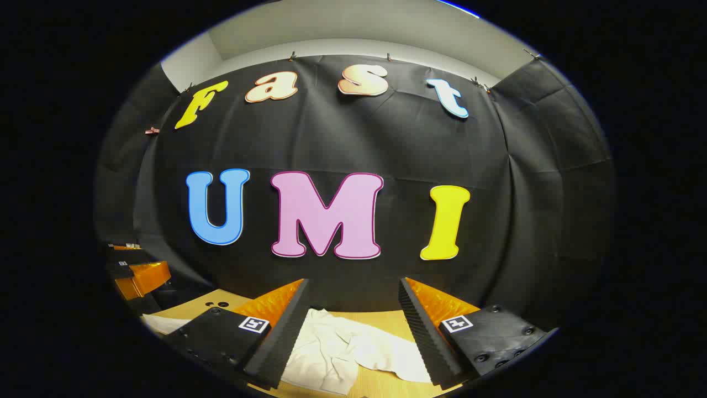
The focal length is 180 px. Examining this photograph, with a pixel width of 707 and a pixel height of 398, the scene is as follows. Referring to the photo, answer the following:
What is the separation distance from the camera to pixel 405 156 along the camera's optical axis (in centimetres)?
58.1

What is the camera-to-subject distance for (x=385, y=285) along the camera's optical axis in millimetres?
586

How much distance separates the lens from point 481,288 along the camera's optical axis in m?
0.56

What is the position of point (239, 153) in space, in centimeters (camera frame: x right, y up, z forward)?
(-39.4, 19.5, 49.3)

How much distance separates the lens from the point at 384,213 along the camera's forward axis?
1.852 ft

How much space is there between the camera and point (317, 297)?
23.42 inches

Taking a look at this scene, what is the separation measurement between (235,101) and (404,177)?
809 millimetres

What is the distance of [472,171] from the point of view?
590 millimetres

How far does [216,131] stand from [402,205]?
794 mm

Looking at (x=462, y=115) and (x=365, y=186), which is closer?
(x=365, y=186)

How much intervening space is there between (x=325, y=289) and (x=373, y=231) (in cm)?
31.1

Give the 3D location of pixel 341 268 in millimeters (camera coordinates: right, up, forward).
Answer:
(-46, -252, 565)

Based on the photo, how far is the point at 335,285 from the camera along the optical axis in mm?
580

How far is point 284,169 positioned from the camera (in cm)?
54.5

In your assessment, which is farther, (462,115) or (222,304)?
(462,115)

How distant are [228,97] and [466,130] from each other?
43.78 inches

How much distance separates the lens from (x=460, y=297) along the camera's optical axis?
593 mm

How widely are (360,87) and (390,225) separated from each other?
2.193 ft

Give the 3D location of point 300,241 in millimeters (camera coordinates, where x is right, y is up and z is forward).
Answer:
(-175, -138, 542)

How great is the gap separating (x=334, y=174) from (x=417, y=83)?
2.236 feet

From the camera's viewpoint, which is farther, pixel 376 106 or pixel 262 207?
pixel 376 106
